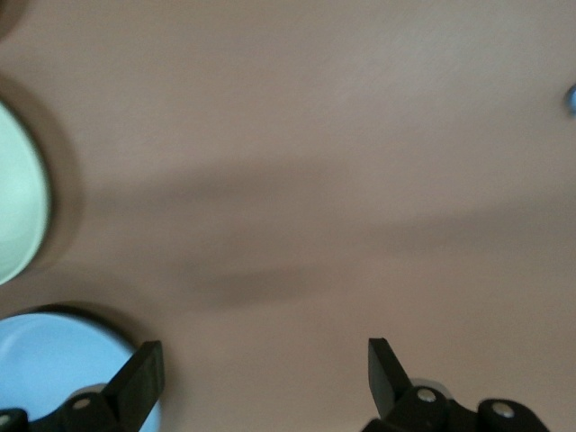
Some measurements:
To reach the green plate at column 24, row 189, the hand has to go left.
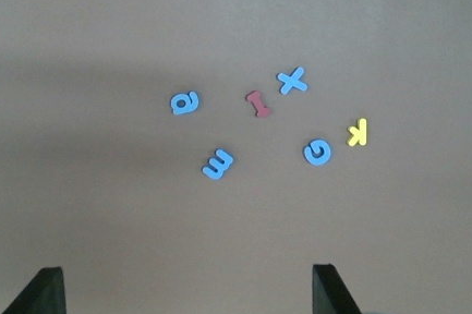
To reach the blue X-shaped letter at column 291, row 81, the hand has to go right.
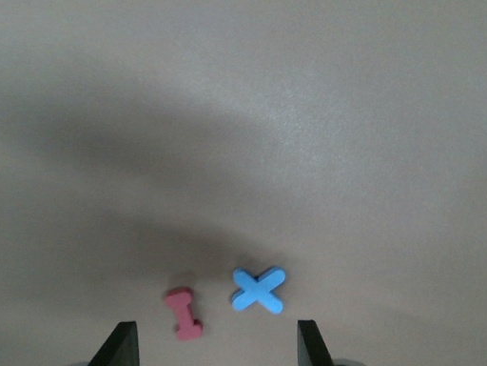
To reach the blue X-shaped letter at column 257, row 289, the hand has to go right.
